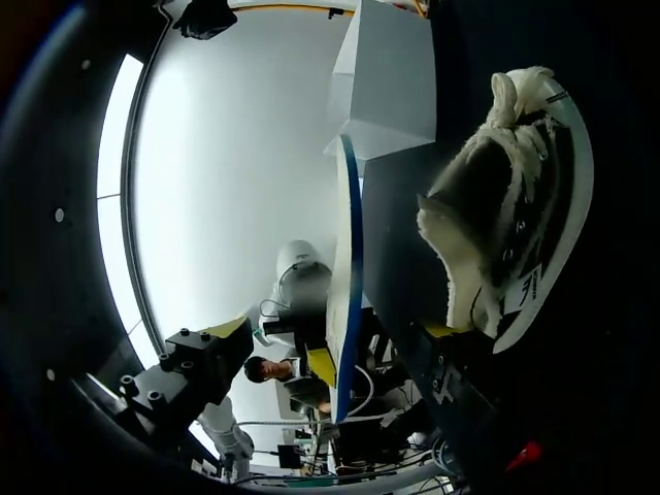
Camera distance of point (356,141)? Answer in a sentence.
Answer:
Its depth is about 0.39 m.
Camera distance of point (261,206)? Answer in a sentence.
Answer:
Its depth is about 1.47 m.
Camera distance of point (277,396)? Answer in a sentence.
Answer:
Its depth is about 2.01 m.
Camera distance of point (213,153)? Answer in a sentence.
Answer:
Its depth is about 1.30 m.
